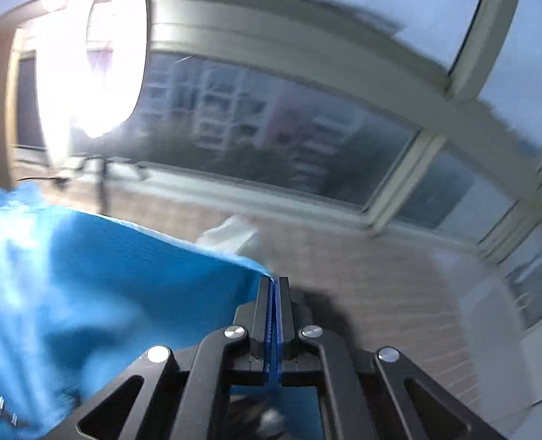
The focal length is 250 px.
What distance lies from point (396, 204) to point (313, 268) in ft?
0.916

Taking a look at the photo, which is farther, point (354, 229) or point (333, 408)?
point (354, 229)

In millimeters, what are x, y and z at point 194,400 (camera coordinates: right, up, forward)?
(-18, -42, 45)

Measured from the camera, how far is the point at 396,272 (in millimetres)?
560

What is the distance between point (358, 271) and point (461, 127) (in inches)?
16.14

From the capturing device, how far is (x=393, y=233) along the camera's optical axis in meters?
0.639

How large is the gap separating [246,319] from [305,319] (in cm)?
2.2

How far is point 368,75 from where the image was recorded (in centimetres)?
34.6

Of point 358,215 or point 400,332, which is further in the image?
point 358,215

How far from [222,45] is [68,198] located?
0.510m

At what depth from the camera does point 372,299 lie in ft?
1.597

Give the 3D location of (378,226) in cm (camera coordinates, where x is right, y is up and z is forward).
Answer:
(29.0, -1.9, 62.9)

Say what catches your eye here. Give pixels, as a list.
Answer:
- window (314, 132)

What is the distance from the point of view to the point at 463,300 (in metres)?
0.537

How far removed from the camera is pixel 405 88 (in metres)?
0.355

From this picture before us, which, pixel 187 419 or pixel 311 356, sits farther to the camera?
pixel 311 356

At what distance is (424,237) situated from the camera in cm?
65.7

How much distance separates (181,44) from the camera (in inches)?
11.78
